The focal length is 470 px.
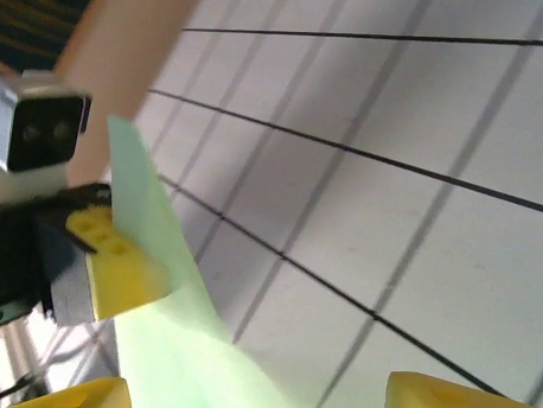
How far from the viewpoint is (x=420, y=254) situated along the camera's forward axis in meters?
0.30

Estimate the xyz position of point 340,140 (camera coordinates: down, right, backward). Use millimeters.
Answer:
(-51, 56, -389)

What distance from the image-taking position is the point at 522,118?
29.4 cm

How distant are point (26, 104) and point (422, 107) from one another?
26.1 centimetres

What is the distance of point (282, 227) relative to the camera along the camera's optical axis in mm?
394

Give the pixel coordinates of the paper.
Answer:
(187,377)

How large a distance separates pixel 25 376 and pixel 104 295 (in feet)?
1.54

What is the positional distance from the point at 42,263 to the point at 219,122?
322mm

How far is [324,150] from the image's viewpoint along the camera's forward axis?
0.40 m

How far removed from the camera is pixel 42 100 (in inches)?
8.58

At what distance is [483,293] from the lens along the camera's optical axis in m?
0.27

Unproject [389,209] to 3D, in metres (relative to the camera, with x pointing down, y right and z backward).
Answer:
(0.004, 0.082, -0.331)

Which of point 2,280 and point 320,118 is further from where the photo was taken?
point 320,118

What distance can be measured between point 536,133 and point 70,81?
636mm

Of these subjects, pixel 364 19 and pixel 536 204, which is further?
pixel 364 19

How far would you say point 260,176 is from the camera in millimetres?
440

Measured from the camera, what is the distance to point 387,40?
0.40m

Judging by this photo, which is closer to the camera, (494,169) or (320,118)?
(494,169)
